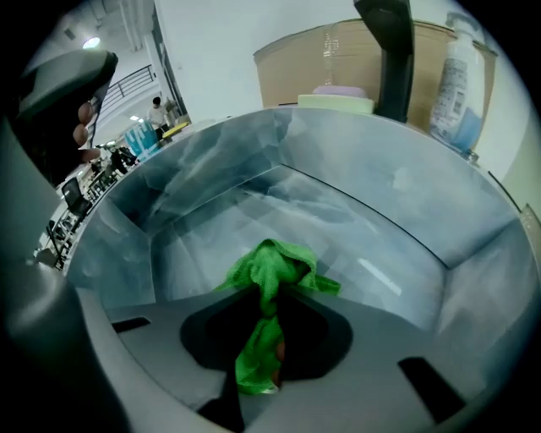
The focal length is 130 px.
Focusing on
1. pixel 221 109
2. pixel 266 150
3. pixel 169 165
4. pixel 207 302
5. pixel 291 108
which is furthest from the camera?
pixel 221 109

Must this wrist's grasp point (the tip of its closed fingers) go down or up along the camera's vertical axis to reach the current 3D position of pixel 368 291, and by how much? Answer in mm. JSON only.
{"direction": "down", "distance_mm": 28}

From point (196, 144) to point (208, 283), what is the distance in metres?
0.209

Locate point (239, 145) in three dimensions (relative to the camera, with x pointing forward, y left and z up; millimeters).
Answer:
(221, 60, 140)

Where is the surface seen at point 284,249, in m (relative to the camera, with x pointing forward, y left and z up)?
(0.120, -0.013, -0.030)

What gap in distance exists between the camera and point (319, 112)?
0.152m

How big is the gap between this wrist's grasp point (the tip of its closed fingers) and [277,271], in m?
0.015

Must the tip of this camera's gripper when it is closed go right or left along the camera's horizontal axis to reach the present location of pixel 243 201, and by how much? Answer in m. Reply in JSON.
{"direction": "left", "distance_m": 0.043}

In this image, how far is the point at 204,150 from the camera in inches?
7.35

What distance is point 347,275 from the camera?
0.127 m

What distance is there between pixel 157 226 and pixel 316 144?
326mm

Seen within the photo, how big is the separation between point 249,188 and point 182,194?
5.12 inches

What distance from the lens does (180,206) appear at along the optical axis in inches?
8.28

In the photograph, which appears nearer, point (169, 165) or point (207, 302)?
point (207, 302)

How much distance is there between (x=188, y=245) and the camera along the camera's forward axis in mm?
178

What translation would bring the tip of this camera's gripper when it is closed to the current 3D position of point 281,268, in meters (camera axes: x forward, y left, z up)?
(0.005, -0.017, 0.007)

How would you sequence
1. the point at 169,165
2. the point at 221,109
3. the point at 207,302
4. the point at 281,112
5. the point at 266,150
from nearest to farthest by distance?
1. the point at 207,302
2. the point at 169,165
3. the point at 281,112
4. the point at 266,150
5. the point at 221,109

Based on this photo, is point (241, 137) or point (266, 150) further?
point (266, 150)

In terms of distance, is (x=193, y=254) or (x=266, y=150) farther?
(x=266, y=150)

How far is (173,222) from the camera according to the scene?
214 millimetres

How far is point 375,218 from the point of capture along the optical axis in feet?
0.551

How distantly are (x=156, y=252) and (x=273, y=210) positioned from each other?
8.59 inches

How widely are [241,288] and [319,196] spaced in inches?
7.46

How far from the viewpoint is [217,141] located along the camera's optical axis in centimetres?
19.2

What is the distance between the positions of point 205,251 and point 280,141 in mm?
261

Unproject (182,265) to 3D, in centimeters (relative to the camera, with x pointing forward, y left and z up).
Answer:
(15.8, 12.9, -6.8)

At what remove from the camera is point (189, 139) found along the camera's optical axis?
162mm
